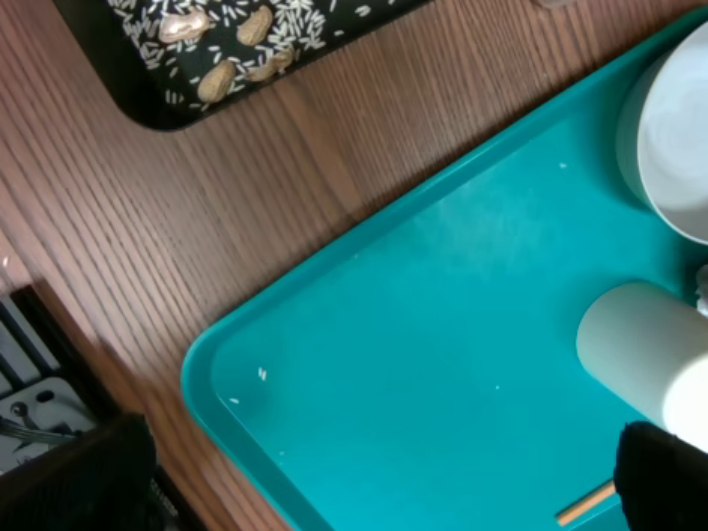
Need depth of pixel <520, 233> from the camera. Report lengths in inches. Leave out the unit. 11.7
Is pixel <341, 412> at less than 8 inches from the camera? No.
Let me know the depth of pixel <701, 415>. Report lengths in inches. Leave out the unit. 9.2
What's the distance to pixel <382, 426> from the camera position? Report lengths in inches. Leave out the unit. 13.1
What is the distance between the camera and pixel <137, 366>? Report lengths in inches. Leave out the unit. 12.8
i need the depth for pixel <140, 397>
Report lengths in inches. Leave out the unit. 13.0
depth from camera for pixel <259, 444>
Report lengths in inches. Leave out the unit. 13.3
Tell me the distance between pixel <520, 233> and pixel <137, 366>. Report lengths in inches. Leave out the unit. 10.2
